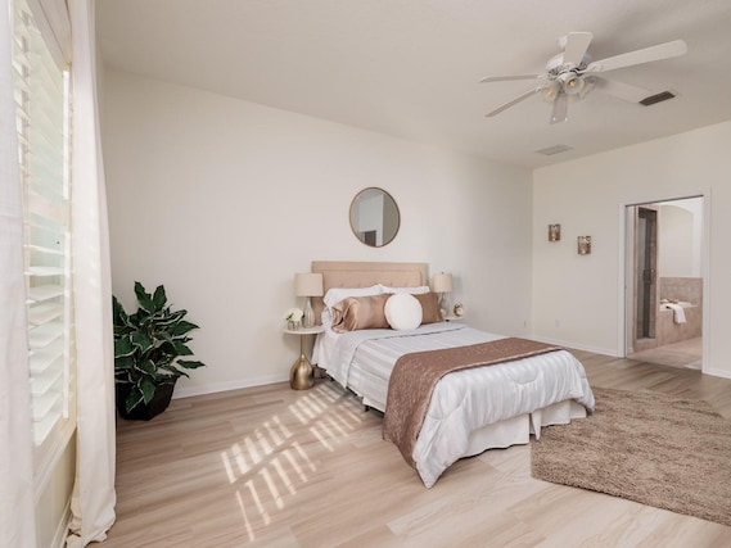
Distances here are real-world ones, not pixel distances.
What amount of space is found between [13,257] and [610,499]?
262 centimetres

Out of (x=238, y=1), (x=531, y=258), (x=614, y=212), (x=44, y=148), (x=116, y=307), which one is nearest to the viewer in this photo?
(x=44, y=148)

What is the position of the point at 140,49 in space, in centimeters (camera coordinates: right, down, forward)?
(-171, -171, 268)

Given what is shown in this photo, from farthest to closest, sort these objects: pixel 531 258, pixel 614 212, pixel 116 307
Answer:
pixel 531 258 > pixel 614 212 > pixel 116 307

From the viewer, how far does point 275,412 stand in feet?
9.57

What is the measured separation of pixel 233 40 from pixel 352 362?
2645mm

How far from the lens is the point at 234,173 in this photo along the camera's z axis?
3.45 m

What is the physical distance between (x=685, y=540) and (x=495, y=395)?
3.28ft

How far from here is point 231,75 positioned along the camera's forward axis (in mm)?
3014

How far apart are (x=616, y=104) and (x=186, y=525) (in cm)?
469

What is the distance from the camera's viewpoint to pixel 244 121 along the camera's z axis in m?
3.49

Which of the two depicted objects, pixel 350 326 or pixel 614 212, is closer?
pixel 350 326

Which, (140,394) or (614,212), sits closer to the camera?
(140,394)

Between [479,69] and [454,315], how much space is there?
2.88m

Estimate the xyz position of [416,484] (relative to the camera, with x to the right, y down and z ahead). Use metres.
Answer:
(0.29, 1.20, 1.98)

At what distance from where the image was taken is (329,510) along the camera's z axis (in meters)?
1.77

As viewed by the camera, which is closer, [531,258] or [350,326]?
[350,326]

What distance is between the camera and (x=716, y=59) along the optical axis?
2.63 meters

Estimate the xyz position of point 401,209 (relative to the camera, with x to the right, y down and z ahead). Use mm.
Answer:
(464, -825, 4479)

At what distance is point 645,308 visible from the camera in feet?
17.4

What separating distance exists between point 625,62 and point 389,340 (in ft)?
8.12

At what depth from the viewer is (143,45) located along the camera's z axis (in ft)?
8.66

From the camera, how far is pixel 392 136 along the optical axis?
4.39m
